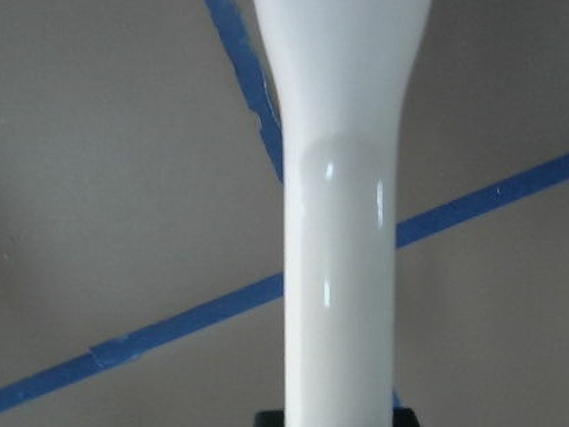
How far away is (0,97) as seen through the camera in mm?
221

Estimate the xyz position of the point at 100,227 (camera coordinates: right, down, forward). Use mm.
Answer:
(-69, 5, 236)

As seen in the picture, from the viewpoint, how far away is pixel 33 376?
253 millimetres

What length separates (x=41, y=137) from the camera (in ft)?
0.74

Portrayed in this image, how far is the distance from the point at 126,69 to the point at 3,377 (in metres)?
0.14

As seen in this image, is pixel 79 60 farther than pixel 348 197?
Yes

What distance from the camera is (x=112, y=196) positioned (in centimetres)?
23.2

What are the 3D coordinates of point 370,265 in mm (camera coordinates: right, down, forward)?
(18, 11, 131)

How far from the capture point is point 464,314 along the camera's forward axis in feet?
0.83

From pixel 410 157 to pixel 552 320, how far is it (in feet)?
0.31

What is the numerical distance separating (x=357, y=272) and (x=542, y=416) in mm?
184

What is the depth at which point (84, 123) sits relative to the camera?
0.22 metres

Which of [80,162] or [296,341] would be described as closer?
[296,341]

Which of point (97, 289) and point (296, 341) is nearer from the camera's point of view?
point (296, 341)

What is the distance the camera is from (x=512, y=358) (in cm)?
25.9

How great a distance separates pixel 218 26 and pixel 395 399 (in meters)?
0.17

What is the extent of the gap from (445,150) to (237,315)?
103mm

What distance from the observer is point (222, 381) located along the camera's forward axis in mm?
257

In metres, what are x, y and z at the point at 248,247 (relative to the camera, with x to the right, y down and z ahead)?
(-0.014, 0.013, 0.240)

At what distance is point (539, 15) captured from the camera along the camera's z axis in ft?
0.72

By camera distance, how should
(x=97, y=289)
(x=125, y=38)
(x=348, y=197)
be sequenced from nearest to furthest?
(x=348, y=197) < (x=125, y=38) < (x=97, y=289)

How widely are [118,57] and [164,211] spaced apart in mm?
57

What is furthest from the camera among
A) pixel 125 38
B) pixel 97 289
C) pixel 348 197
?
pixel 97 289
